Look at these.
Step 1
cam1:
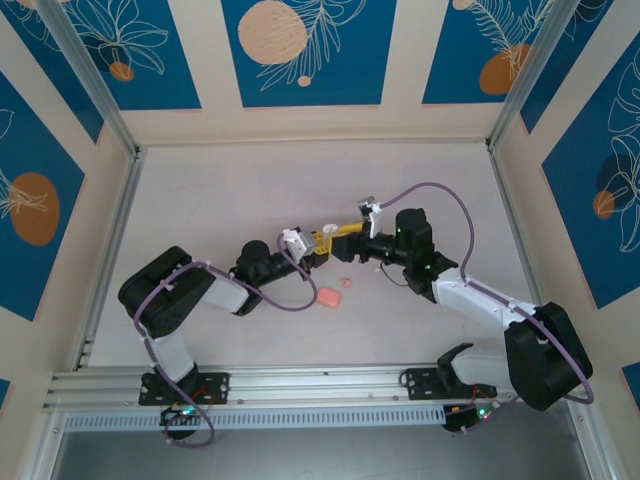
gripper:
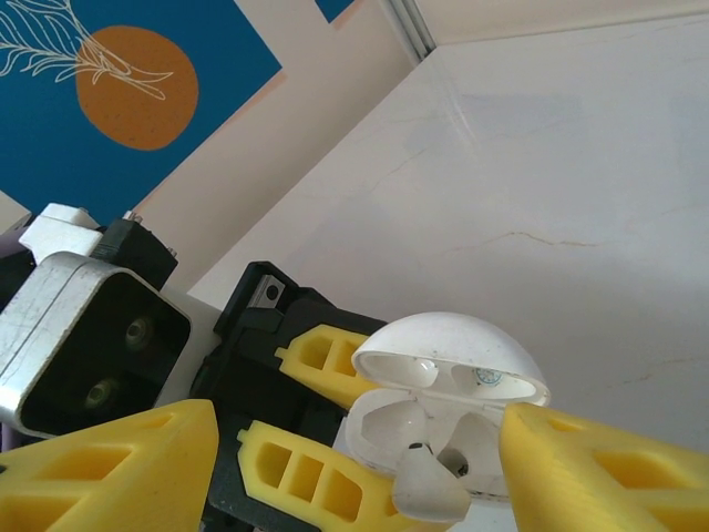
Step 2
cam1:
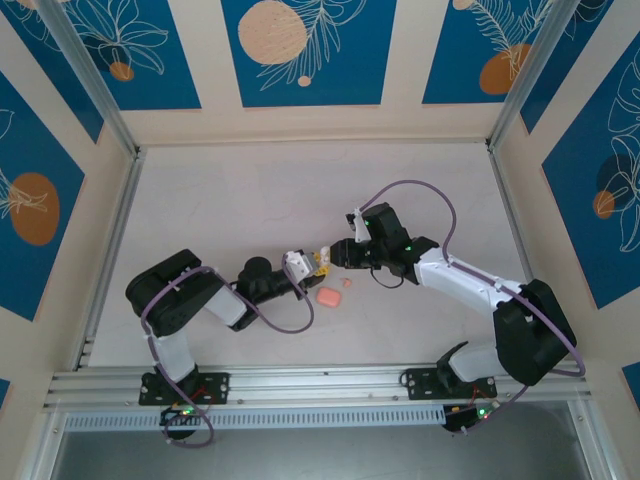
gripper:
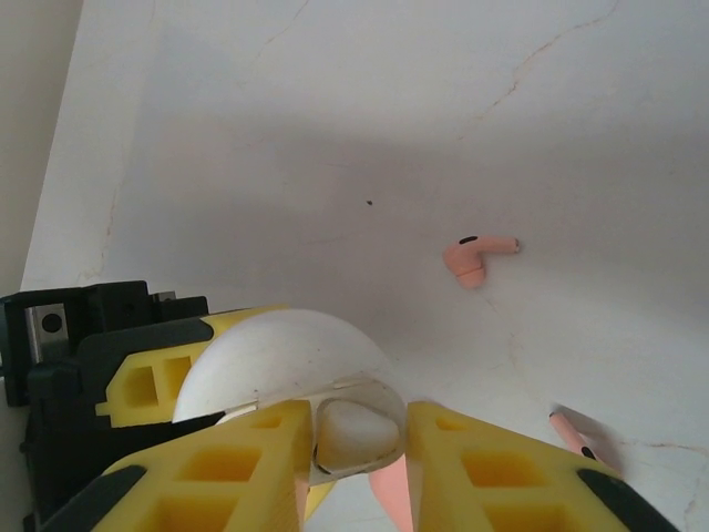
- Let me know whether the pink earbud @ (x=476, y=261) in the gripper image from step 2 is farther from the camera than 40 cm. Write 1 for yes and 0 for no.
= 0
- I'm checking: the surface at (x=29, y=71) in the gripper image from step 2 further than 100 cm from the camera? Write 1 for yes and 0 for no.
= 0
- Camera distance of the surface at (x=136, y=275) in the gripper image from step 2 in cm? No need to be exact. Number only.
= 38
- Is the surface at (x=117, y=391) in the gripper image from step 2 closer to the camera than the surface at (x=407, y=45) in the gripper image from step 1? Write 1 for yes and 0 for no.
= 1
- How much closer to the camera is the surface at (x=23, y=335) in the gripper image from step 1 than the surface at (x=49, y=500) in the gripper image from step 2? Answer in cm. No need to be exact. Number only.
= 2
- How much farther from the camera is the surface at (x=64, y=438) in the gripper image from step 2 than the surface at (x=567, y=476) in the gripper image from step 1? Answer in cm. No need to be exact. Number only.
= 6
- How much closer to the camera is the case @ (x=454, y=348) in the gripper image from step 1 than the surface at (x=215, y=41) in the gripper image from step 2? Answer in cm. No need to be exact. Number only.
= 24
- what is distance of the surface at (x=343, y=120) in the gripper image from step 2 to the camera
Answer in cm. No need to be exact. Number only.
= 25
